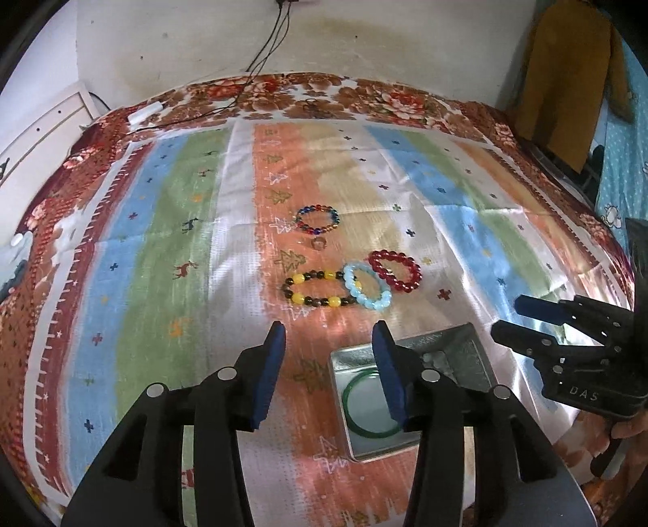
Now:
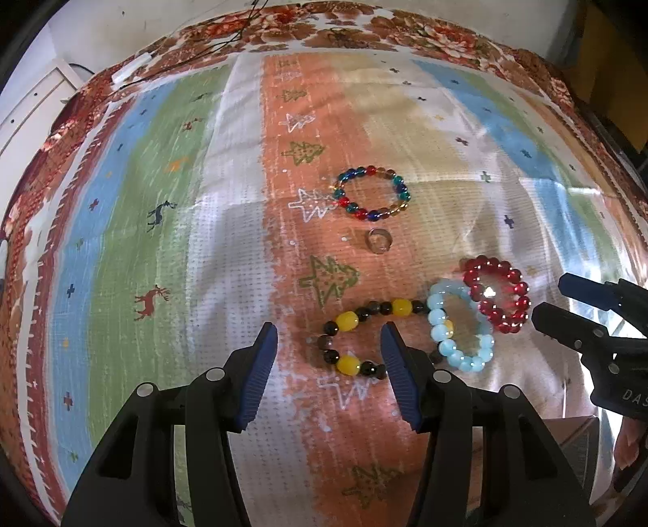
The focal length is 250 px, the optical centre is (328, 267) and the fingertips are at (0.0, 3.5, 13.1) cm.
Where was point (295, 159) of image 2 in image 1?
[274, 200]
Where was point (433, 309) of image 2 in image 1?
[347, 273]
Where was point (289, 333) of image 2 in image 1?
[266, 283]
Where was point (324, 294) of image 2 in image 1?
[287, 267]
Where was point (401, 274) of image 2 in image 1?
[331, 259]
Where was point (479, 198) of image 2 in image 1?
[388, 220]
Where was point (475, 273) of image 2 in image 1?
[377, 259]
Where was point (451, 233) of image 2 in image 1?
[364, 239]
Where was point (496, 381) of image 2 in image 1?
[396, 318]
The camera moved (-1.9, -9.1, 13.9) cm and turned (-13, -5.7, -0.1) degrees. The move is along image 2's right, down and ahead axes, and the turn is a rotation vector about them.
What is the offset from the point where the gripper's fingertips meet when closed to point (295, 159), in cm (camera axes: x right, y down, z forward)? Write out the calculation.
Same point in image 1: (274, 200)
Lens distortion: too large to triangulate
Estimated depth ~ 22.7 cm
Right of the camera ~ -3.2 cm
Down from the camera ~ -10.7 cm
Offset = (right, down, depth) - fingertips = (-3.2, -10.7, 22.7) - (0.0, 3.5, 13.1) = (-3.2, -14.2, 9.6) cm
Would the fingertips close on that exact spot? no
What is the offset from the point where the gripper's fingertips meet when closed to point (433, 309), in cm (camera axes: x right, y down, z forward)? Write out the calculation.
Same point in image 1: (347, 273)
Lens distortion: small
Without the rotation = (347, 273) rotated by (13, 5.7, 0.1) degrees = (373, 215)
Shift in y = 215 - 309 = -94 px
Pixels from centre = 215 - 267 = -52 px
Depth = (focal length * move down - pixels from centre * move ahead) / shift = (250 * (-9.1) - (-52) * 13.9) / (-94) = (-2275 - (-722.8)) / (-94) = -1552.2 / (-94) = 16.5 cm
Right of the camera ~ 7.6 cm
Down from the camera ~ 3.0 cm
Offset = (right, down, depth) - fingertips = (7.6, 3.0, 16.5) - (0.0, 3.5, 13.1) = (7.6, -0.5, 3.4) cm
Would the fingertips close on that exact spot? no
